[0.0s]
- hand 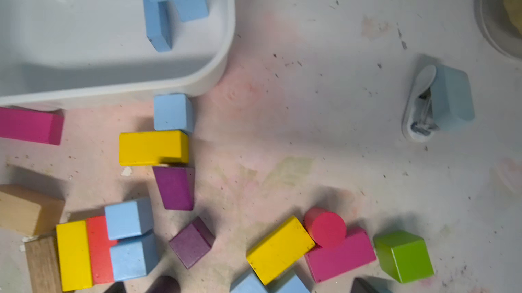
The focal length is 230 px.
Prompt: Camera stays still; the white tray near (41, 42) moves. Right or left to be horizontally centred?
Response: Right

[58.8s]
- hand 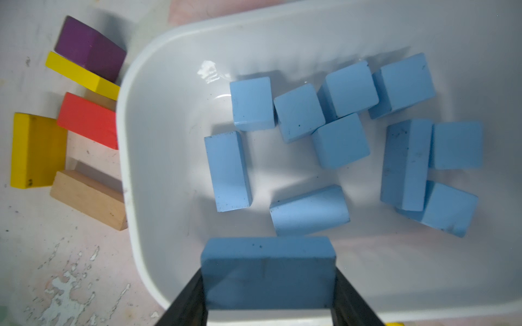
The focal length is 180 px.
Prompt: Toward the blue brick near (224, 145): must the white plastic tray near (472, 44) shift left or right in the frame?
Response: Left

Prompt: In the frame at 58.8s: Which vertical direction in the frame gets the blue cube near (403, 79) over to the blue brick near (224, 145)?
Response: Down

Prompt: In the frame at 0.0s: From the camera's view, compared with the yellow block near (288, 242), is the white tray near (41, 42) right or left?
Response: Left

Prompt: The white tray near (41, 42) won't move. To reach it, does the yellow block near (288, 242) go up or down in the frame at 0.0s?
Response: Up

